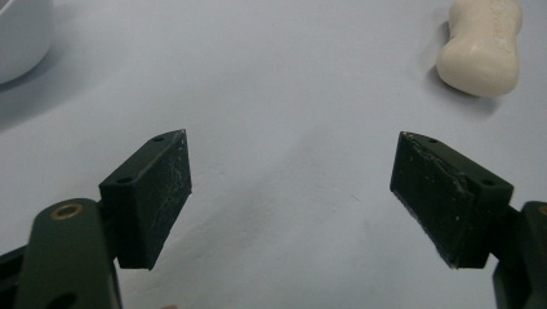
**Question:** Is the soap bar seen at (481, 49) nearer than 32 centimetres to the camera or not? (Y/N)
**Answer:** Y

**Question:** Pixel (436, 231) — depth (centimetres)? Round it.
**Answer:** roughly 8 centimetres

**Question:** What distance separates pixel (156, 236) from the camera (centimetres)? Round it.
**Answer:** roughly 8 centimetres

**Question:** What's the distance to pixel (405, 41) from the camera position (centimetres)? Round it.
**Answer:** roughly 22 centimetres

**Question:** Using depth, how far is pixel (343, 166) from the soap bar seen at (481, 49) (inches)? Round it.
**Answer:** roughly 5 inches

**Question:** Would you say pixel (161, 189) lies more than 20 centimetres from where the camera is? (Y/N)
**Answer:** N

